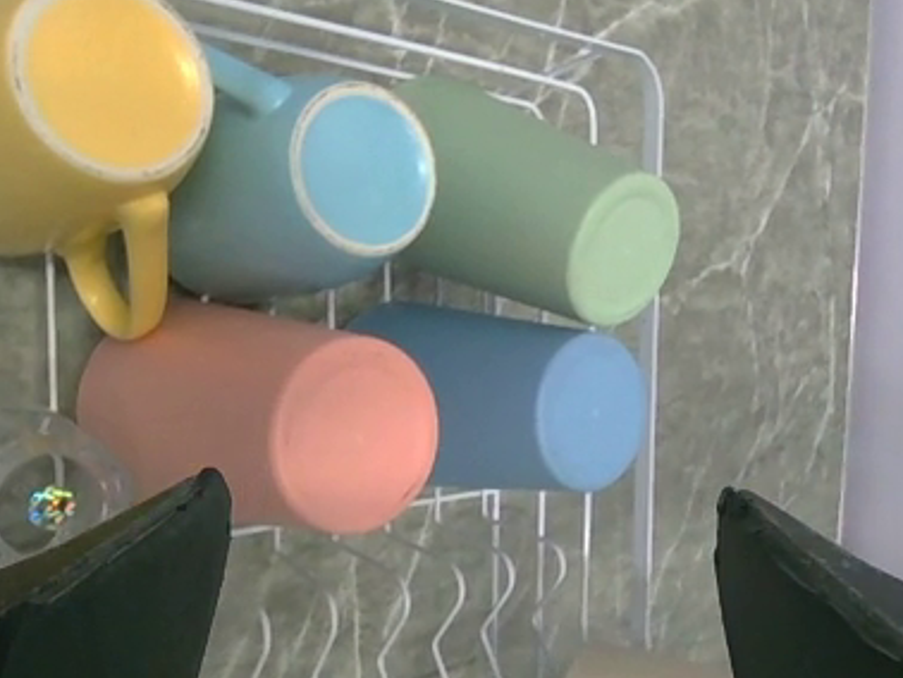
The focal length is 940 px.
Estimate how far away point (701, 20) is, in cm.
63.7
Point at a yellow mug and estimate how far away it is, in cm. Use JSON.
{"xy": [58, 89], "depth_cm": 24.4}
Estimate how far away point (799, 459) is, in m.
0.774
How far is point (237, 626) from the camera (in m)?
0.427
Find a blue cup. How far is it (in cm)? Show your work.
Location: (541, 399)
Edges: (480, 487), (506, 319)
Apparent span = √((506 − 480)² + (487 − 319)²) = 170 px
Physical span ≈ 6.6 cm
Distance from the camera = focal length × physical span ÷ apparent span = 940 × 6.6 ÷ 170 = 36.5 cm
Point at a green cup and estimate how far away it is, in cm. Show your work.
Location: (545, 220)
Edges: (496, 291), (550, 128)
Apparent span = √((550 − 496)² + (291 − 128)²) = 172 px
Physical span ≈ 6.6 cm
Distance from the camera = focal length × physical span ÷ apparent span = 940 × 6.6 ÷ 172 = 36.1 cm
